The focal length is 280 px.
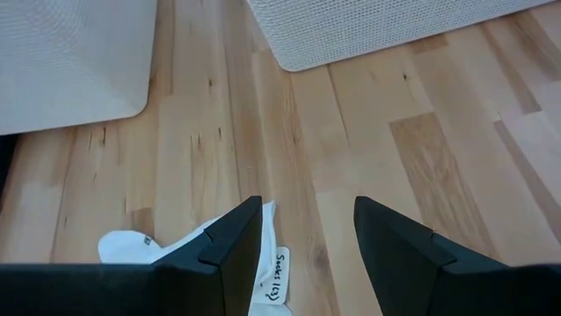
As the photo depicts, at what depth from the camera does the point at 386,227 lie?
0.253ft

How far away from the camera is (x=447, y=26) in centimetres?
30.3

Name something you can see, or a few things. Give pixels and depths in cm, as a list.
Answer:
- crumpled white sock [131,247]: 29.1 cm

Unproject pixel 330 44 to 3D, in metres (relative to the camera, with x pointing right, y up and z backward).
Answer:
(0.050, 0.124, -0.301)

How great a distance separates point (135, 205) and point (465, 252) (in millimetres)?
330

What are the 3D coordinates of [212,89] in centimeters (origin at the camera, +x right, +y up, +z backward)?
(-9.0, 9.0, -36.0)

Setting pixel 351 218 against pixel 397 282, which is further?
pixel 351 218

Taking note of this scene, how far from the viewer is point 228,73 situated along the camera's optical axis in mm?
364

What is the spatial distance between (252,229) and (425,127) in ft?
0.816

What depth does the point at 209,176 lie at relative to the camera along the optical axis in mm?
312

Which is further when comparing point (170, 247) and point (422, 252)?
point (170, 247)

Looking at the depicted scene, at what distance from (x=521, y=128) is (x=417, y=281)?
0.904 feet

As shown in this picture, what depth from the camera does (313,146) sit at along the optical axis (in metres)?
0.298

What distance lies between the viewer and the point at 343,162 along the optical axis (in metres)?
0.284

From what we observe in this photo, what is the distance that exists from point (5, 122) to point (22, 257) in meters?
0.159

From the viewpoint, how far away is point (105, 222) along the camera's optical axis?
0.319m

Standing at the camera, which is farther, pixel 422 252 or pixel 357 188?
pixel 357 188

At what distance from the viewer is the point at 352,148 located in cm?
28.7
